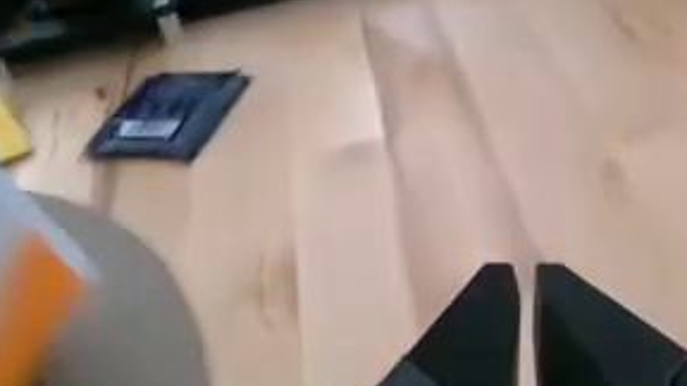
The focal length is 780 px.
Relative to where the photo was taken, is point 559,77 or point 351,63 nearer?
point 559,77

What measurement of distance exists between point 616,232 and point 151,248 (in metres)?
0.193

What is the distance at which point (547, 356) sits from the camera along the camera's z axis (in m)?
0.090

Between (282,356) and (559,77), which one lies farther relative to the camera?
(559,77)

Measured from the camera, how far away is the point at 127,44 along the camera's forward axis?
49.4 cm

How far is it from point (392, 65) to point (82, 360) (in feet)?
0.682

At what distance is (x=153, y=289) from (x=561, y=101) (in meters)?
0.198

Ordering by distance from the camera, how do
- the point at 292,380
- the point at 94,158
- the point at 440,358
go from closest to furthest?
the point at 440,358
the point at 292,380
the point at 94,158

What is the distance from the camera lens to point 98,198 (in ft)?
1.244

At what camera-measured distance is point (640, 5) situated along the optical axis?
15.84 inches

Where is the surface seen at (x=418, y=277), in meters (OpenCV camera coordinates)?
(0.029, 0.032, 0.294)

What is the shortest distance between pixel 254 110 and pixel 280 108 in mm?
15

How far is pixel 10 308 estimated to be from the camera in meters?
0.196

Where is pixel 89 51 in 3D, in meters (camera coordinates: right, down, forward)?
(-0.153, -0.087, 0.497)

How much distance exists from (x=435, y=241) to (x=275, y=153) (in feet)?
0.341

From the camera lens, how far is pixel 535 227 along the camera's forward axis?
0.979 ft

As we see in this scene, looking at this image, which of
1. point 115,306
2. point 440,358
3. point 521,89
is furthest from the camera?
point 521,89

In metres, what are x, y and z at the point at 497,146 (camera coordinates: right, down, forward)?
(0.069, -0.021, 0.341)

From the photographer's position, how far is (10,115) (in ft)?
1.484

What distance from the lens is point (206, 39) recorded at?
47.8 cm

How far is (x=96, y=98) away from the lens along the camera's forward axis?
45.1cm

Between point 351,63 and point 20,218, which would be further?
point 351,63

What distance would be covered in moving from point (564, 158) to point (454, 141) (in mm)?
52
